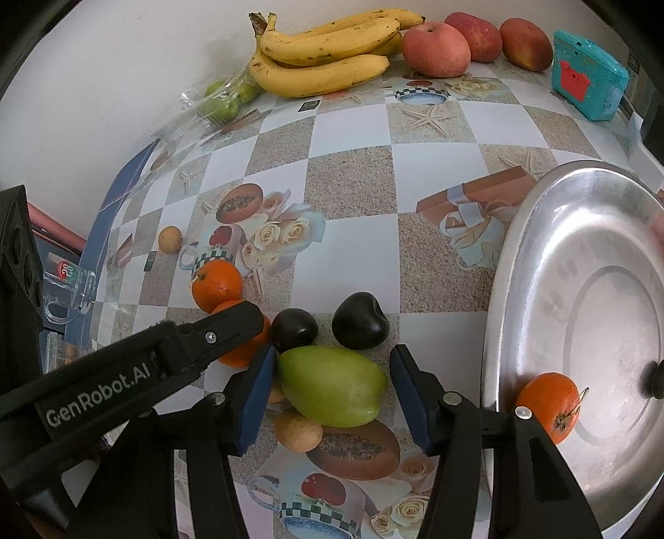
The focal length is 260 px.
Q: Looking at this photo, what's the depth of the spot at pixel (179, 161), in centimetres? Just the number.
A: 28.6
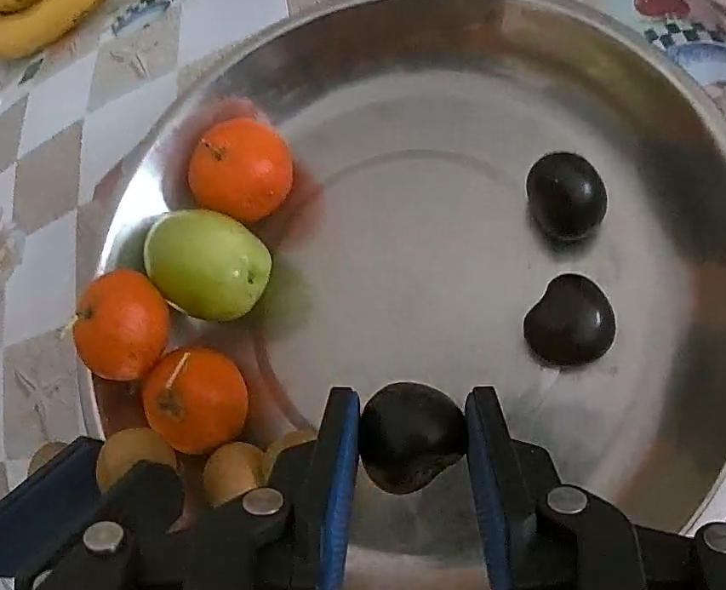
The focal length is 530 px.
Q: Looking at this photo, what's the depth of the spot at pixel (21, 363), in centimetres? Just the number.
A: 23.3
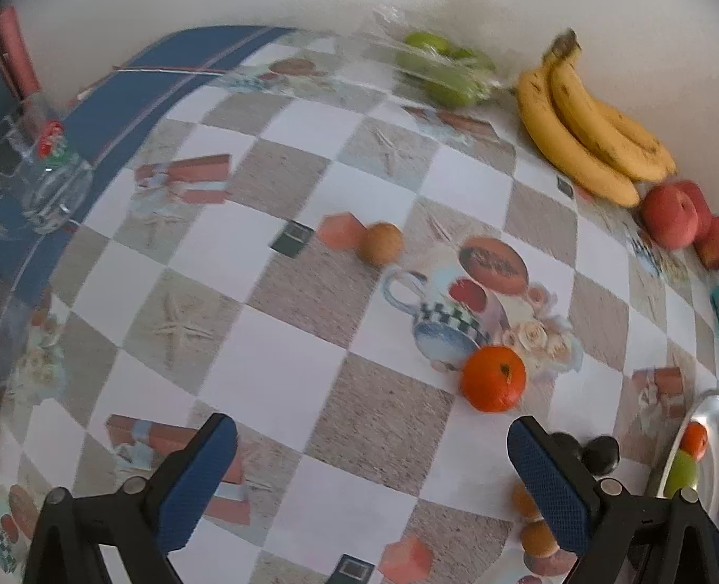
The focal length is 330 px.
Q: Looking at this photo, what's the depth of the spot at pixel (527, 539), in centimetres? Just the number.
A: 12.9
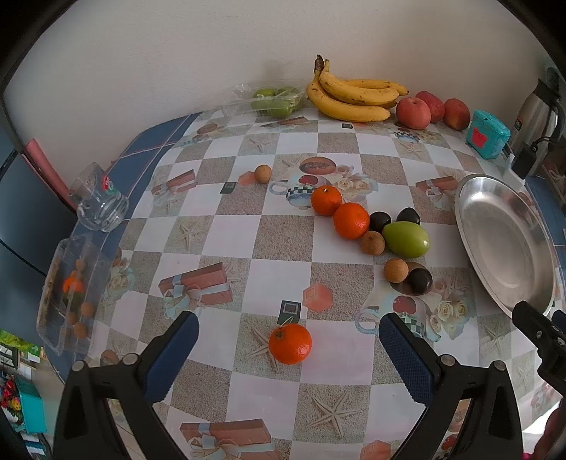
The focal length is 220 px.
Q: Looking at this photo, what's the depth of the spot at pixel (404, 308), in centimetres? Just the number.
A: 19.1
